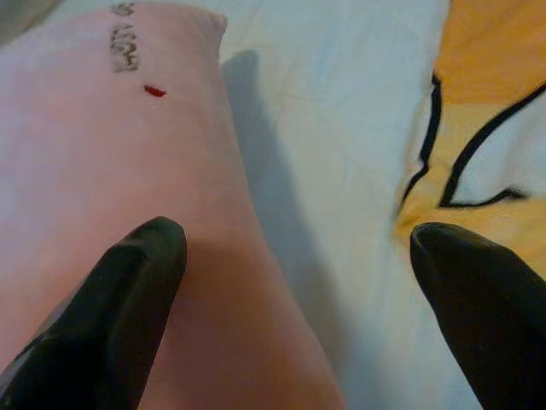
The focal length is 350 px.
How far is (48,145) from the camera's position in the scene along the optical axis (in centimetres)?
14.3

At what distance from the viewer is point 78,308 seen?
0.202ft

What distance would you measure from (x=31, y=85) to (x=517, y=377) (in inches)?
8.30

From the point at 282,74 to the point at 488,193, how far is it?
0.197m

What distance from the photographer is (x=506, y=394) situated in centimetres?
6.8

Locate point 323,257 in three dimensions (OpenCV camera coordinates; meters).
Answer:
(0.032, 0.032, 0.209)

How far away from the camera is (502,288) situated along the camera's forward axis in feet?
0.220

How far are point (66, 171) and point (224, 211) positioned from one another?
62 millimetres

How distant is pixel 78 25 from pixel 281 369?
0.212 metres

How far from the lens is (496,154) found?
18.1cm

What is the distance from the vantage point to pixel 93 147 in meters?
0.140

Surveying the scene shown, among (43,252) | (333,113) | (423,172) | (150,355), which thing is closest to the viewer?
(150,355)

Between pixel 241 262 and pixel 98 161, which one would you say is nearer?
pixel 241 262

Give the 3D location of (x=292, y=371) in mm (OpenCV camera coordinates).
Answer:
(6, 48, 100)

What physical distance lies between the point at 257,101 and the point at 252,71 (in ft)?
0.144

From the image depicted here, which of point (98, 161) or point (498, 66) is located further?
point (498, 66)

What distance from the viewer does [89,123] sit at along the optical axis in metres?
0.150

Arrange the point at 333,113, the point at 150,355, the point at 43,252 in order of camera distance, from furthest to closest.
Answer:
1. the point at 333,113
2. the point at 43,252
3. the point at 150,355

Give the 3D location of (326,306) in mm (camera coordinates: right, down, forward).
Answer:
(31, 58, 196)

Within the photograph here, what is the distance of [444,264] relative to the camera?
0.284ft

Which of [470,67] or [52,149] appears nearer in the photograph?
[52,149]

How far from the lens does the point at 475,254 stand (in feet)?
0.252
